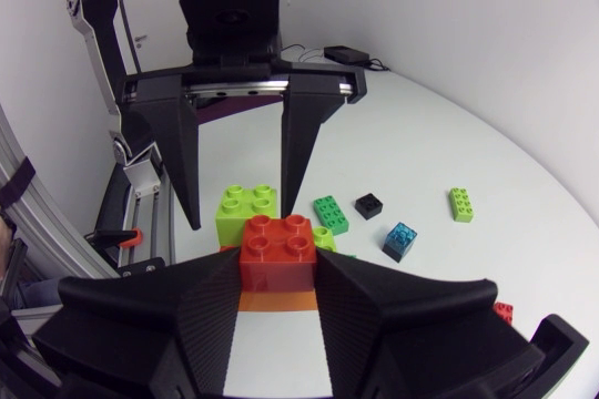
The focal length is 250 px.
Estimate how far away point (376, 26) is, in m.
0.899
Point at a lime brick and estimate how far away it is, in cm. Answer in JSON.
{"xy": [245, 203], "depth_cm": 13.8}
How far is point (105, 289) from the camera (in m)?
0.037
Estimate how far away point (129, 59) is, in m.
2.089
